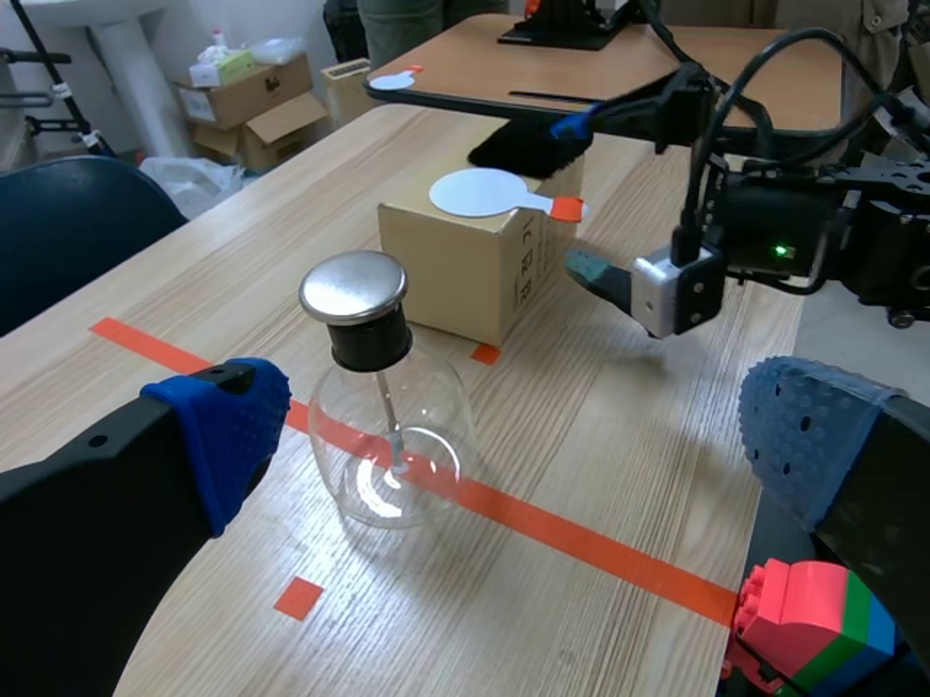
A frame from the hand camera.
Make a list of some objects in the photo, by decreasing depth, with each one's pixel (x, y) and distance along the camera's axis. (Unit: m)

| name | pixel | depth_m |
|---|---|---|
| white plastic bag | [275, 51] | 2.106 |
| brown cardboard box | [262, 89] | 2.088 |
| brown cardboard box | [265, 141] | 2.062 |
| tissue box | [231, 68] | 2.024 |
| white plastic bag | [195, 186] | 1.958 |
| brown cardboard box | [348, 99] | 1.933 |
| white paper disc | [403, 80] | 0.867 |
| dark blue chair | [66, 222] | 0.563 |
| black brush | [532, 147] | 0.439 |
| brown cardboard box | [470, 278] | 0.410 |
| white paper disc | [468, 192] | 0.407 |
| clear glass bottle | [391, 430] | 0.292 |
| colorful toy block | [817, 626] | 0.247 |

